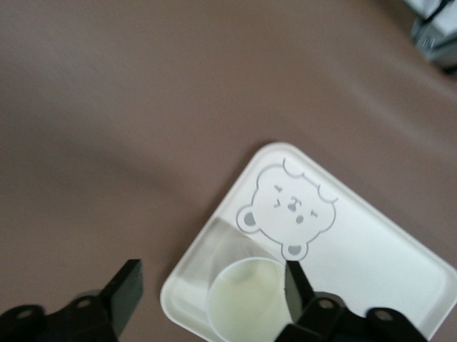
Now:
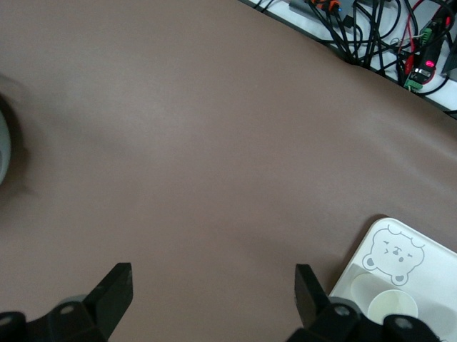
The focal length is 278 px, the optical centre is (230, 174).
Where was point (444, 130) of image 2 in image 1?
[385, 17]
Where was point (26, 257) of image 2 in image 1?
out of view
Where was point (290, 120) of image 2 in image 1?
out of view
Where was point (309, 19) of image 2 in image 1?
out of view
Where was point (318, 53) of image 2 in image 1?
out of view
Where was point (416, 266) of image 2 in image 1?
[322, 233]
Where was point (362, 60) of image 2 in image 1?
out of view
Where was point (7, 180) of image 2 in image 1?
out of view
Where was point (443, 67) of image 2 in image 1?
out of view
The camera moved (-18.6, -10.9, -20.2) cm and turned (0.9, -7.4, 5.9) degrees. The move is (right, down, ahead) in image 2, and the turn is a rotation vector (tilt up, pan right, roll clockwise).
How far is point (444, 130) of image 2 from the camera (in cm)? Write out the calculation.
Same point in image 1: (385, 17)
Lens distortion: small
Without the rotation = (385, 17) rotated by (-0.9, 7.4, -5.9) degrees = (415, -8)
Parallax in y = -8 - 130 = -138 px
Pixels from centre = -8 - 174 = -182 px
Depth = (focal length * move down - pixels from centre * move ahead) / parallax = (278 * (-10.9) - (-182) * (-20.2)) / (-138) = (-3030.2 - 3676.4) / (-138) = -6706.6 / (-138) = 48.6 cm
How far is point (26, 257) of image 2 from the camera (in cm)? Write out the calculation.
Same point in image 1: out of view, so can't triangulate
Depth ~ 48.3 cm
